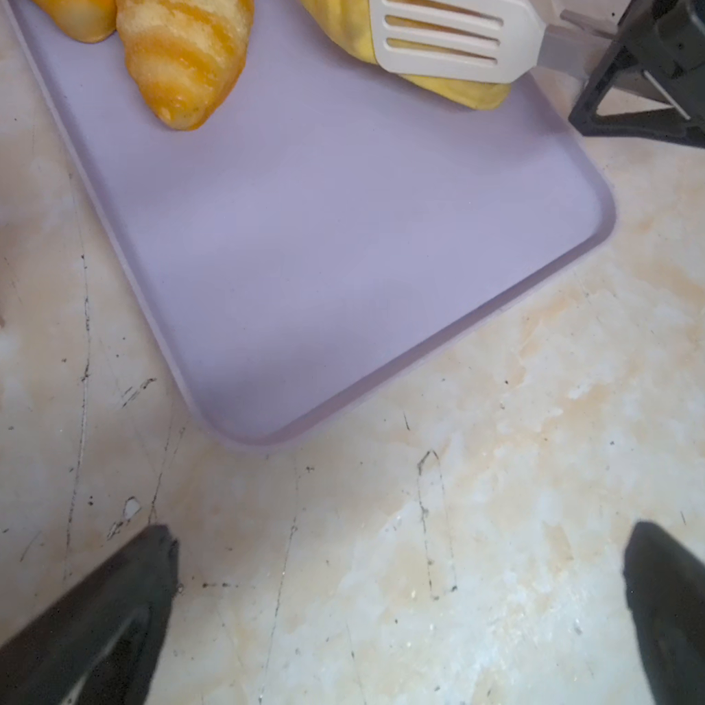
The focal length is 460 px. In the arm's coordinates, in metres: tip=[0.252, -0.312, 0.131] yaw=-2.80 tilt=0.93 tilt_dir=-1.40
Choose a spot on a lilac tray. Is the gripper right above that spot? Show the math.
Lilac tray: pixel (328, 229)
Going straight down, the gripper lands at: (334, 538)
Error right in the image ≈ -0.011 m
Error up in the image ≈ 0.140 m
Image right, in the arm's axes = (cos(yaw), sin(yaw)) = (cos(-2.80), sin(-2.80)) = (-0.942, -0.335)
Image up, in the arm's axes = (-sin(yaw), cos(yaw)) = (0.335, -0.942)
Move = error right * image right + error up * image up = -0.011 * (-0.942, -0.335) + 0.140 * (0.335, -0.942) = (0.057, -0.128) m
New position = tip + move = (0.252, -0.312) + (0.057, -0.128) = (0.309, -0.440) m
Distance to move = sqrt(0.057^2 + (-0.128)^2) = 0.140 m
Lined up (within 0.02 m)? 0.140 >= 0.02, so no
